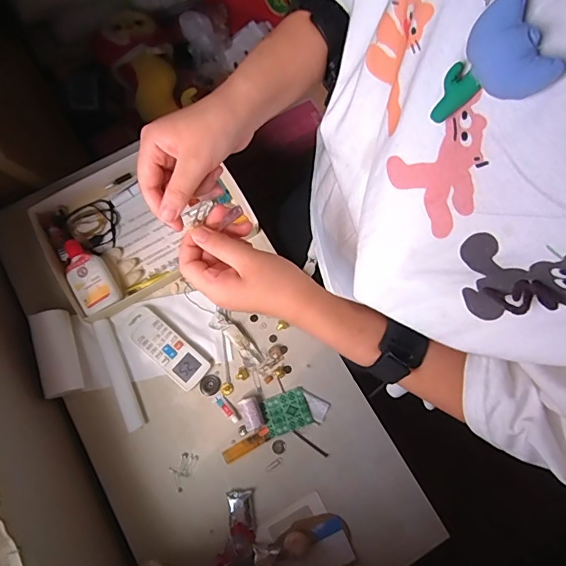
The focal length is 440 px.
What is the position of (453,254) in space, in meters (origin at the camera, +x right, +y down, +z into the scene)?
(0.105, -0.017, 0.270)

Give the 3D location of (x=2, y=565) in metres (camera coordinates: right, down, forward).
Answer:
(-0.279, 0.281, 0.435)

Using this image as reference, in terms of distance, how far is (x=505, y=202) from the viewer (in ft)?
0.748

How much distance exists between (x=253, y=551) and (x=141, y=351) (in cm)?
32.7

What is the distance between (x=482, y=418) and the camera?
1.092ft

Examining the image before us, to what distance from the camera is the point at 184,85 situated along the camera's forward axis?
1081 mm

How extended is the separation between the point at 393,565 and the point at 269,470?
0.209 metres

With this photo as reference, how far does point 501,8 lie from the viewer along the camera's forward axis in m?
0.193

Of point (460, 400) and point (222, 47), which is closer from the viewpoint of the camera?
point (460, 400)

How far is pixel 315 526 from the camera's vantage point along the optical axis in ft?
2.019

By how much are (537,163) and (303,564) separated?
1.957 feet

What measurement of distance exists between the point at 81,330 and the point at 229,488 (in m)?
0.326

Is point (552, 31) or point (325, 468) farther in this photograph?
point (325, 468)

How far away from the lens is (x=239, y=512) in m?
0.611

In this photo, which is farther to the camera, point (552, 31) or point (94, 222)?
point (94, 222)

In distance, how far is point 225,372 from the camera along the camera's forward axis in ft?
2.194

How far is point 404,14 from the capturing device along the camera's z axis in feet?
0.838

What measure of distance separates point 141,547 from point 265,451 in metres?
0.207

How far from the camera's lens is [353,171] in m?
0.386

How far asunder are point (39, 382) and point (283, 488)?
1.261 ft

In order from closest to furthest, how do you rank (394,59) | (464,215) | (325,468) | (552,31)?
(552,31) → (464,215) → (394,59) → (325,468)

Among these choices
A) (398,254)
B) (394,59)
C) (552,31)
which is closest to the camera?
(552,31)

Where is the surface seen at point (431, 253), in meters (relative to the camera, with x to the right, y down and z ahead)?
(0.097, -0.019, 0.287)
